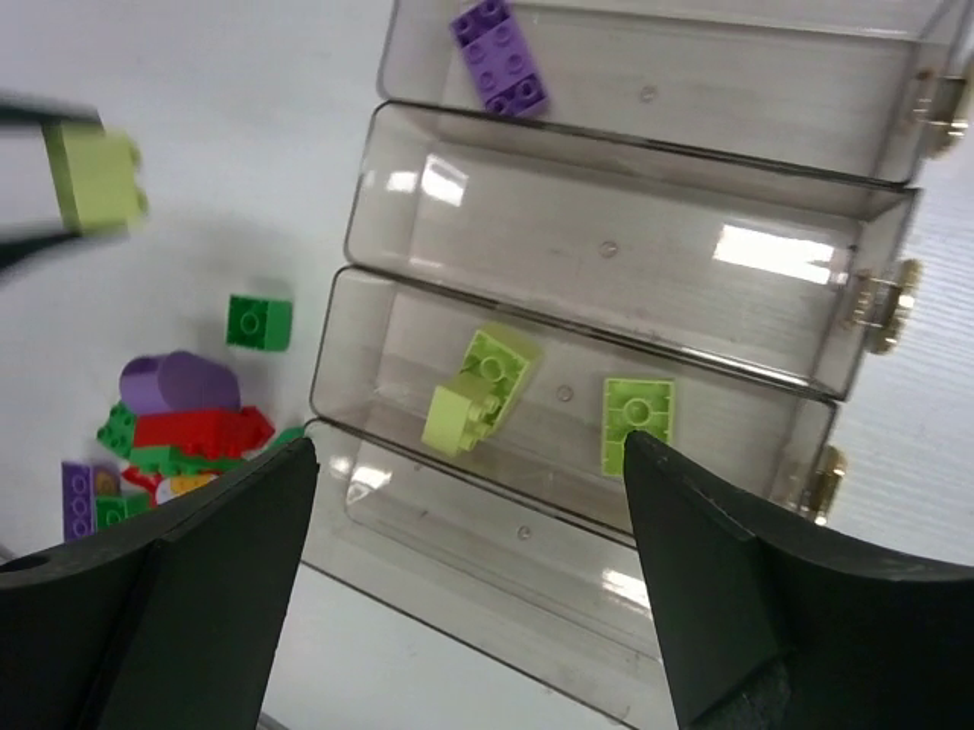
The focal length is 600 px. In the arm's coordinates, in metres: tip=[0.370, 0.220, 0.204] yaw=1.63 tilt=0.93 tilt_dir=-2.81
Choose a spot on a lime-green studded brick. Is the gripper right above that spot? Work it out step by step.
Lime-green studded brick: pixel (636, 403)
Spot straight below the gripper: (596, 407)
Error right in the picture ~ 0.023 m
Error up in the picture ~ 0.004 m
Picture right, in the arm's axes = (cos(yaw), sin(yaw)) = (cos(1.63), sin(1.63)) = (-0.059, 0.998)
Picture up, in the arm's axes = (-sin(yaw), cos(yaw)) = (-0.998, -0.059)
Move = error right * picture right + error up * picture up = 0.023 * (-0.059, 0.998) + 0.004 * (-0.998, -0.059) = (-0.005, 0.023) m
Goal = tip + move = (0.370, 0.220) + (-0.005, 0.023) = (0.365, 0.243) m
Length of the move = sqrt((-0.005)**2 + 0.023**2) = 0.024 m
Lined up (within 0.02 m)? 0.024 >= 0.02, so no
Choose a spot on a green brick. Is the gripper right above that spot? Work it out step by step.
Green brick: pixel (259, 323)
Spot straight below the gripper: (596, 407)
Error right in the picture ~ -0.197 m
Error up in the picture ~ 0.052 m
Picture right, in the arm's axes = (cos(yaw), sin(yaw)) = (cos(1.63), sin(1.63)) = (-0.059, 0.998)
Picture up, in the arm's axes = (-sin(yaw), cos(yaw)) = (-0.998, -0.059)
Move = error right * picture right + error up * picture up = -0.197 * (-0.059, 0.998) + 0.052 * (-0.998, -0.059) = (-0.040, -0.200) m
Goal = tip + move = (0.370, 0.220) + (-0.040, -0.200) = (0.330, 0.020) m
Length of the move = sqrt((-0.040)**2 + (-0.200)**2) = 0.204 m
Lined up (within 0.02 m)? 0.204 >= 0.02, so no
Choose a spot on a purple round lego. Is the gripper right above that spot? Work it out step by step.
Purple round lego: pixel (177, 380)
Spot straight below the gripper: (596, 407)
Error right in the picture ~ -0.237 m
Error up in the picture ~ 0.017 m
Picture right, in the arm's axes = (cos(yaw), sin(yaw)) = (cos(1.63), sin(1.63)) = (-0.059, 0.998)
Picture up, in the arm's axes = (-sin(yaw), cos(yaw)) = (-0.998, -0.059)
Move = error right * picture right + error up * picture up = -0.237 * (-0.059, 0.998) + 0.017 * (-0.998, -0.059) = (-0.003, -0.238) m
Goal = tip + move = (0.370, 0.220) + (-0.003, -0.238) = (0.367, -0.018) m
Length of the move = sqrt((-0.003)**2 + (-0.238)**2) = 0.238 m
Lined up (within 0.02 m)? 0.238 >= 0.02, so no
